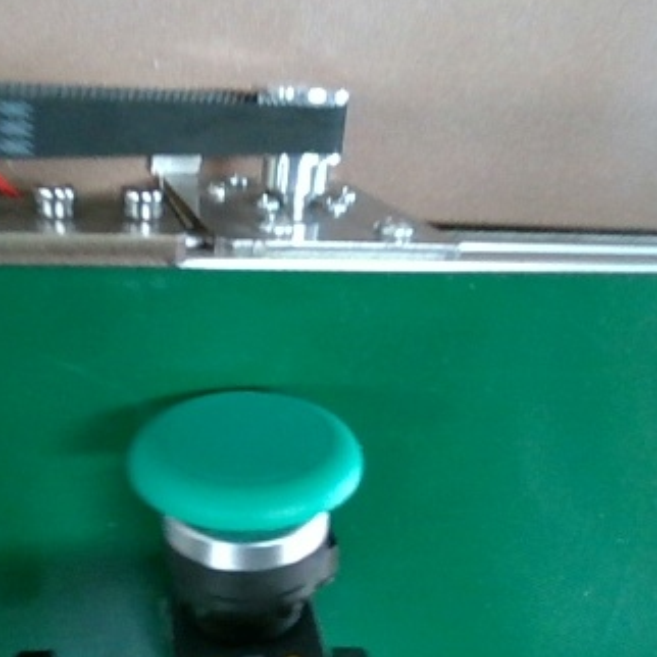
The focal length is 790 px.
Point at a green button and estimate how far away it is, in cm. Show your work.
Location: (229, 462)
Opposite edges: (129, 463), (362, 463)
Span in the image = 362 − 129 = 233 px
Real span ≈ 4.1 cm
Depth = focal length × real span ÷ span in the image = 790 × 4.1 ÷ 233 = 13.9 cm
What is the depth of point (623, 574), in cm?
20.0
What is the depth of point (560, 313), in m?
0.160
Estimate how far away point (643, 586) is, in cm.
20.5
